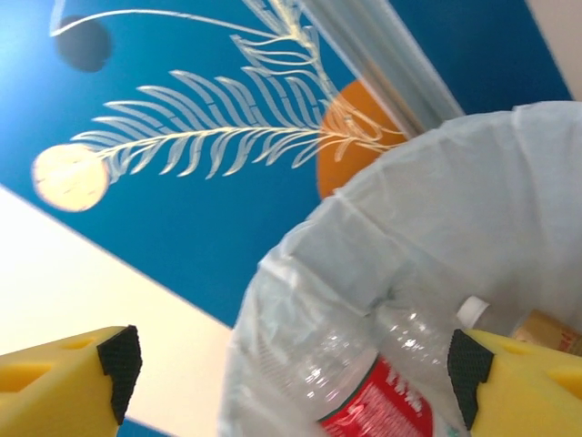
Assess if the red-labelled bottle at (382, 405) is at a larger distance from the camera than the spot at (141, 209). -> No.
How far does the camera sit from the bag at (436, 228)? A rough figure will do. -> Depth: 27 cm.
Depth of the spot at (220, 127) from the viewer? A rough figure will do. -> 29 cm or so.
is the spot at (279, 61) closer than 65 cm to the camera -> Yes.
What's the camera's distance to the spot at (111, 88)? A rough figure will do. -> That's 26 cm.
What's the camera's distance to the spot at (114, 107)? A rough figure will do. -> Depth: 26 cm.
